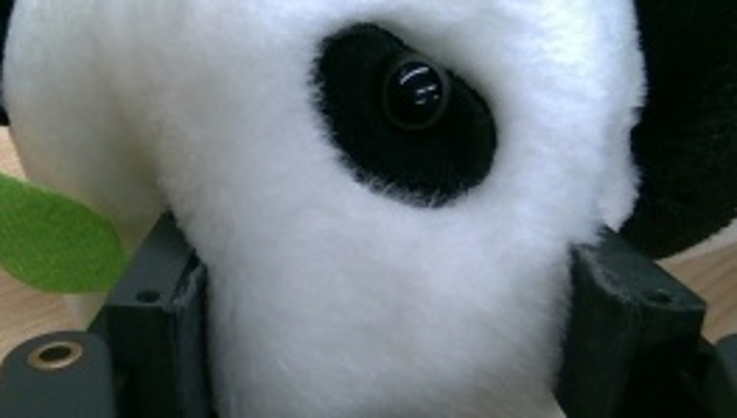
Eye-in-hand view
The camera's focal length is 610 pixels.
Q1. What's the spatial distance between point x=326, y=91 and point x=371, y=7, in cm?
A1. That's roughly 1 centimeter.

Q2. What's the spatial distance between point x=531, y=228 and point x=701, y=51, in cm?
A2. That's roughly 5 centimeters.

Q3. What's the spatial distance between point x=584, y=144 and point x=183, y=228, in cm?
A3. That's roughly 5 centimeters.

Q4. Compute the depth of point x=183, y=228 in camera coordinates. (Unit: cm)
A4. It's roughly 8 centimeters from the lens.

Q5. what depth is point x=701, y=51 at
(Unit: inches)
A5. It's roughly 4 inches from the lens.

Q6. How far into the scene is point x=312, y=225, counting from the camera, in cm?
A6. Maybe 7 centimeters.

